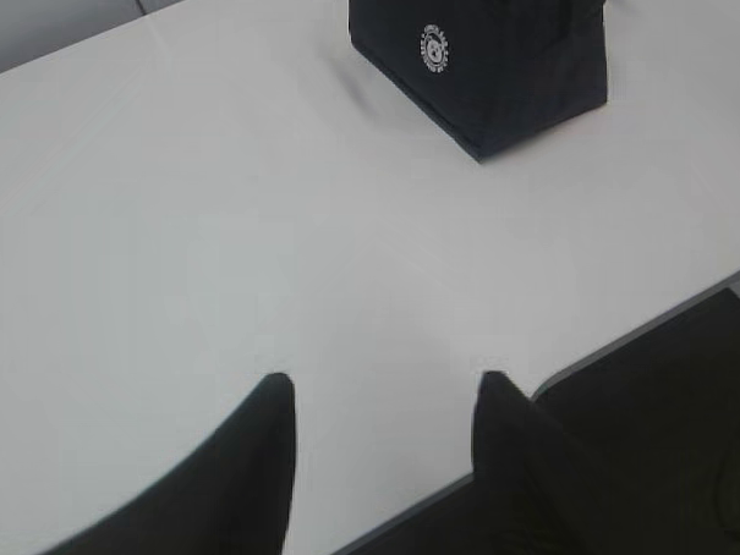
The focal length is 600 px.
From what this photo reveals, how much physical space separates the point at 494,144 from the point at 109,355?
1.071ft

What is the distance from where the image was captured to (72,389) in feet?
1.398

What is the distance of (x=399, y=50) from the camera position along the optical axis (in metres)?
0.502

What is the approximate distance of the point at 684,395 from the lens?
3.558ft

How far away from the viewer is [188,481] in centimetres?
8.1

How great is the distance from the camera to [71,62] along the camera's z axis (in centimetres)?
64.6

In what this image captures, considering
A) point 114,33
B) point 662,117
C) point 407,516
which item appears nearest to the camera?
point 407,516

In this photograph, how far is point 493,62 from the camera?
40.0 cm

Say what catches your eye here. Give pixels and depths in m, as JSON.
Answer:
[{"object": "lunch bag", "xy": [494, 58], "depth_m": 0.397}]

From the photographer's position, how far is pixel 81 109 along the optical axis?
59.8cm

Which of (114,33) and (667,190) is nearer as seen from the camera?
(667,190)

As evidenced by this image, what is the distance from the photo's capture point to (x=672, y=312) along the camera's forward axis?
15.63 inches

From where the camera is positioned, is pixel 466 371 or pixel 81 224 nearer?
pixel 466 371

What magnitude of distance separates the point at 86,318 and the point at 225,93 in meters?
0.252

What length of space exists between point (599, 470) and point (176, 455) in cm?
35.2

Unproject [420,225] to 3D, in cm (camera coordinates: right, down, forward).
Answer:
(3.8, -4.0, 45.7)

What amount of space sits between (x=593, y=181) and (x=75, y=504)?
1.368 feet

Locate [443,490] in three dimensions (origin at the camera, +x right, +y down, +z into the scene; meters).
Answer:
(0.042, 0.123, 0.353)
